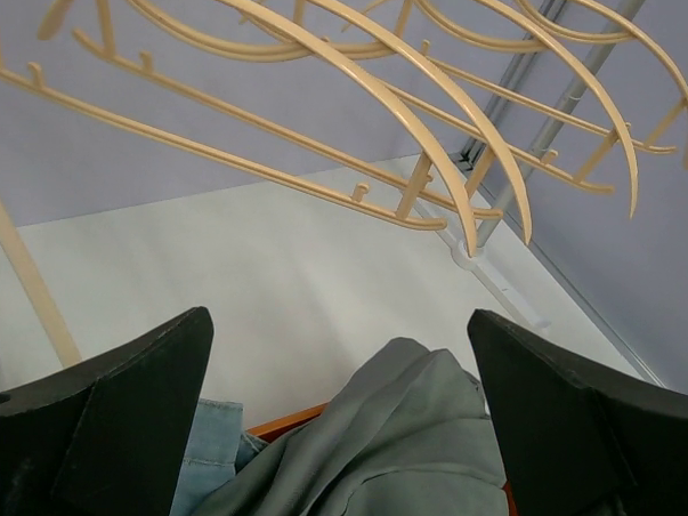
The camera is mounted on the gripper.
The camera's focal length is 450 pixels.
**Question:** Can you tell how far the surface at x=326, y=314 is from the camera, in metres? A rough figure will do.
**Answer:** Maybe 0.65 metres.

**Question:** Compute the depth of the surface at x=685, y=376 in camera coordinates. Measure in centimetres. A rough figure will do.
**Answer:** Roughly 75 centimetres from the viewpoint.

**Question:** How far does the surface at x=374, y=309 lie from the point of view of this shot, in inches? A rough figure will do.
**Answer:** Around 27 inches.

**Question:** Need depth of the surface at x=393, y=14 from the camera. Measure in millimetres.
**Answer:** About 629 millimetres.

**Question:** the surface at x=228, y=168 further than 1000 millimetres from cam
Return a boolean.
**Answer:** False

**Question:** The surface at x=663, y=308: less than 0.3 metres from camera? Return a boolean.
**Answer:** False

